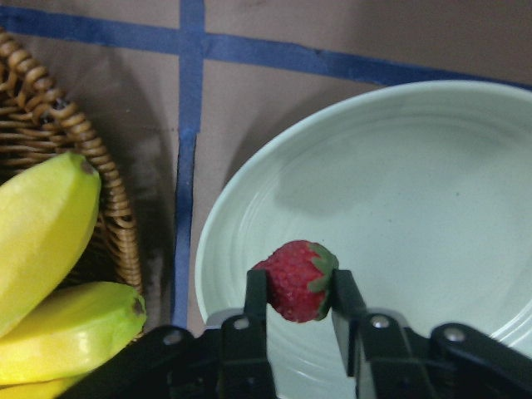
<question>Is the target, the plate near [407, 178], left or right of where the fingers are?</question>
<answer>Right.</answer>
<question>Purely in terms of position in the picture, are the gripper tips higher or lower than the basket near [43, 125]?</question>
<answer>Lower.</answer>
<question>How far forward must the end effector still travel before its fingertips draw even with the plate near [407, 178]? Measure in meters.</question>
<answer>~0.020m.</answer>
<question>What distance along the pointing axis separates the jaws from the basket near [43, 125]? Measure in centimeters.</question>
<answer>~1.4cm.</answer>
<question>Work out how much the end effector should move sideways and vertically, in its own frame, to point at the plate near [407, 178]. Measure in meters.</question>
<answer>Right: 0.047m, up: 0.044m.</answer>
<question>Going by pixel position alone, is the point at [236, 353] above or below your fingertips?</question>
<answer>Below.</answer>
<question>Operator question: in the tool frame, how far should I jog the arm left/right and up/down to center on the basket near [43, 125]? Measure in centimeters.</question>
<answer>Left: 10.7cm, up: 6.7cm.</answer>
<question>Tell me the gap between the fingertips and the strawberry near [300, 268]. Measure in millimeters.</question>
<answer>~23mm.</answer>
